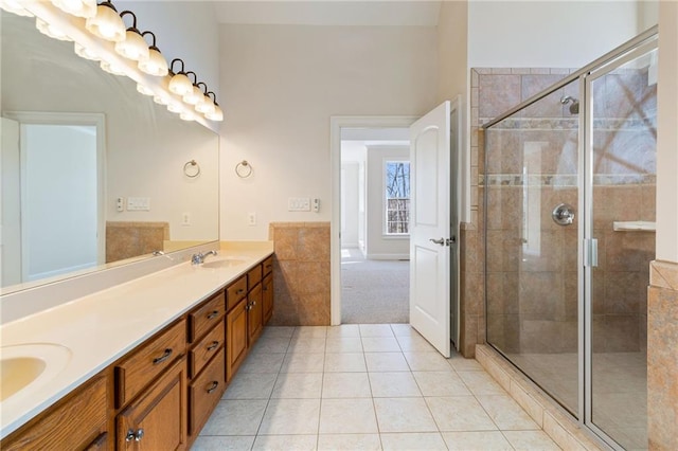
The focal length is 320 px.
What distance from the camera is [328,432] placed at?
1622 mm

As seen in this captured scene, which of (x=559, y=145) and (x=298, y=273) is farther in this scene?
(x=298, y=273)

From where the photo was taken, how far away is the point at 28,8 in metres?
1.20

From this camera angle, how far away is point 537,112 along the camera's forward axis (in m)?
2.22

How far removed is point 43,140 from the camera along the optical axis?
1.23 meters

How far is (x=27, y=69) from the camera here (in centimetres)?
120

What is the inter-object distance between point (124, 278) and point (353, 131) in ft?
14.9

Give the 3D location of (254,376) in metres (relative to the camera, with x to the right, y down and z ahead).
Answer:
(-0.58, 1.04, 2.18)

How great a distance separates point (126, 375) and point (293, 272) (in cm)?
212

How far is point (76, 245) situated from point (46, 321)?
407 mm

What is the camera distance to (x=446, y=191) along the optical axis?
2.40 meters

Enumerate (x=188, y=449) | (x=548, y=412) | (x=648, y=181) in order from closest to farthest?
(x=188, y=449), (x=548, y=412), (x=648, y=181)

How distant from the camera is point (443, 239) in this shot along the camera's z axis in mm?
2432

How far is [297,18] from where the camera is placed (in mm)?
2941

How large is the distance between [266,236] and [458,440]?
2.17 meters

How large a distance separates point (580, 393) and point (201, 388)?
182 cm

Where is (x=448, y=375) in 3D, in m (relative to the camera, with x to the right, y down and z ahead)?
(0.76, 1.04, 2.20)

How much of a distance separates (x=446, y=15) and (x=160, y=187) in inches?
108

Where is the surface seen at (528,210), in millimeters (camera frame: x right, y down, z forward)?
(1407, -114, 2357)

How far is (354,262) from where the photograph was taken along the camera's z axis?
669 cm

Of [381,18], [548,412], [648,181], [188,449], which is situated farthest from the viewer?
[381,18]

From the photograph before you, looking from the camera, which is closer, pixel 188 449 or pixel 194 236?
pixel 188 449

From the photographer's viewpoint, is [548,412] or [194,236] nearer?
[548,412]
